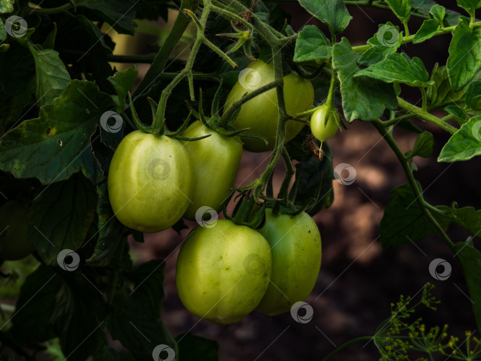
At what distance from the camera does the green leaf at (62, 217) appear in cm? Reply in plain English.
The picture puts the green leaf at (62, 217) at a depth of 55.1 centimeters.
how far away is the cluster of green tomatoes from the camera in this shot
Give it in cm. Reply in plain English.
Seen from the camera, the cluster of green tomatoes lies at a depth of 51.1 centimeters.
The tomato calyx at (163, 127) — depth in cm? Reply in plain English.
Measured from the camera, the tomato calyx at (163, 127) is 49.2 centimeters away.
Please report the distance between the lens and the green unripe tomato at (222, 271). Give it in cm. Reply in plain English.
In camera coordinates, the green unripe tomato at (222, 271) has a depth of 50.0 centimeters.
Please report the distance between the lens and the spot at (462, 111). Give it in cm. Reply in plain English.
Relative to the camera, the spot at (462, 111) sits at a depth of 50.3 centimeters.
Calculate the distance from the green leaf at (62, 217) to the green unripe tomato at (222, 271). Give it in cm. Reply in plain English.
Between the green leaf at (62, 217) and the green unripe tomato at (222, 271), the distance is 12.3 centimeters.
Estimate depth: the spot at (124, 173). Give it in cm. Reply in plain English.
Relative to the camera, the spot at (124, 173) sits at a depth of 48.8 centimeters.
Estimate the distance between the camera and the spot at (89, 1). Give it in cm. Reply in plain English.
The camera sees the spot at (89, 1) at a depth of 60.8 centimeters.
